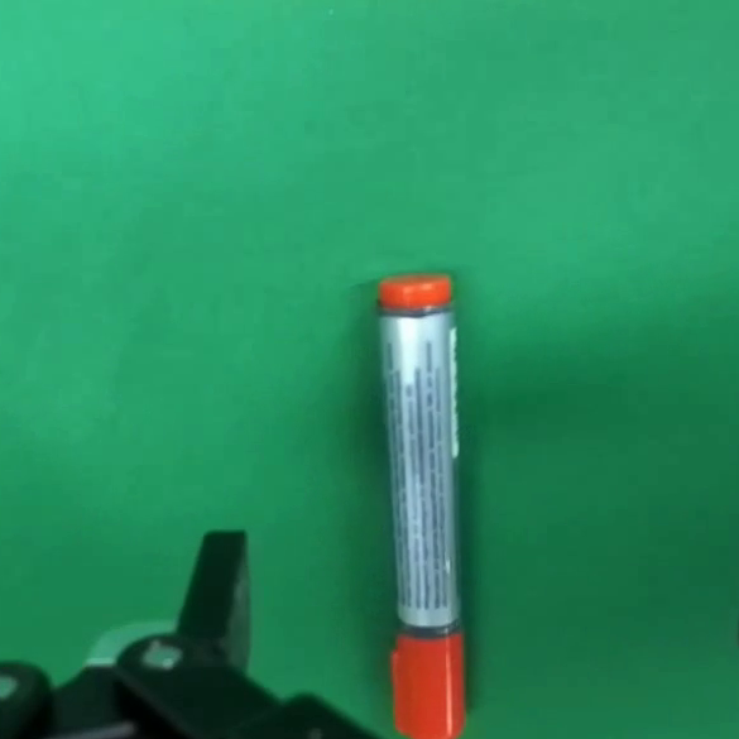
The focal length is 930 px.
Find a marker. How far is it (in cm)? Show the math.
Pixel: (417, 294)
Edge pixels: (393, 511), (455, 509)
Span in pixels = sqrt((455 - 393)**2 + (511 - 509)**2) = 62 px
Actual span ~ 1.5 cm
Depth = focal length * actual span / span in pixels = 930 * 1.5 / 62 = 22.5 cm
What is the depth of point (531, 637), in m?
0.26
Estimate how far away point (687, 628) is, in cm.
25.8
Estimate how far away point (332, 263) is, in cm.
22.8
